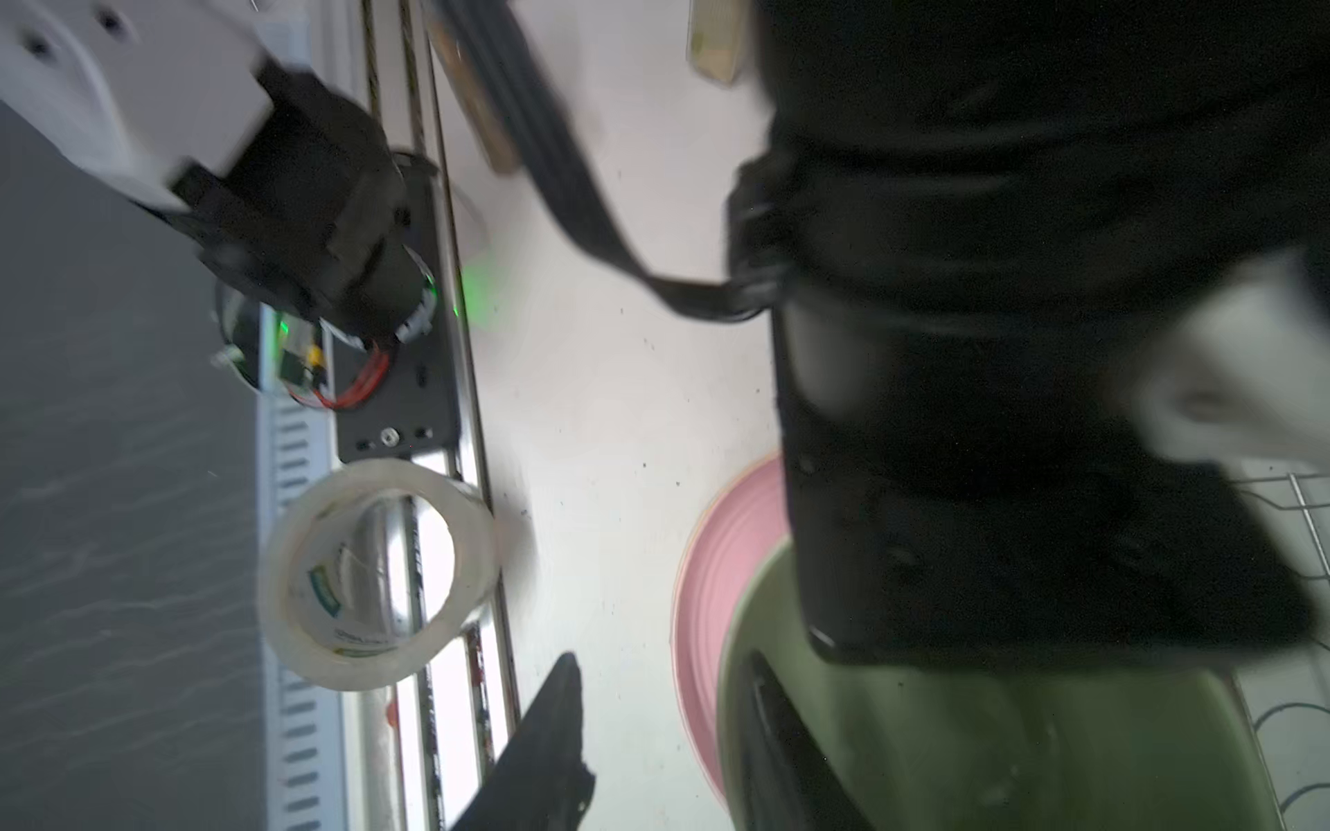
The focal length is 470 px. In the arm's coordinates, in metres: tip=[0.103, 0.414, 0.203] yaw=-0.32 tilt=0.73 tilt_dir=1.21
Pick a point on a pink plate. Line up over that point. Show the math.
Pink plate: at (741, 532)
Going straight down, the gripper lands at: (645, 588)
Error right in the picture ≈ 0.054 m
Error up in the picture ≈ 0.031 m
Picture right, in the arm's axes = (cos(yaw), sin(yaw)) = (cos(-0.32), sin(-0.32)) = (0.949, -0.315)
Picture up, in the arm's axes = (-sin(yaw), cos(yaw)) = (0.315, 0.949)
Move = error right × picture right + error up × picture up = 0.054 × (0.949, -0.315) + 0.031 × (0.315, 0.949) = (0.061, 0.012) m
Goal = tip + move = (0.103, 0.414) + (0.061, 0.012) = (0.164, 0.426) m
Distance to move = √(0.061² + 0.012²) = 0.062 m
Lined up already (within 0.02 m)? 0.062 ≥ 0.02, so no
